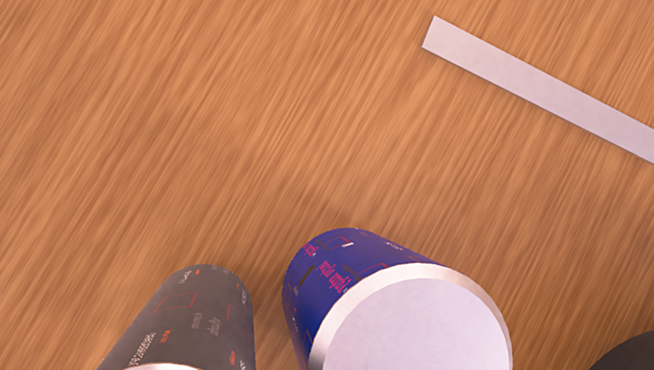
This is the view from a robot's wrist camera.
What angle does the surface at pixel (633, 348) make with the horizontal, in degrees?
about 73 degrees
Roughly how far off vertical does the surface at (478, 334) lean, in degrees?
about 90 degrees
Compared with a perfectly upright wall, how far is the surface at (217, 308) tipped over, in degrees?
about 0 degrees
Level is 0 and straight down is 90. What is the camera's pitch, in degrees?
about 79 degrees
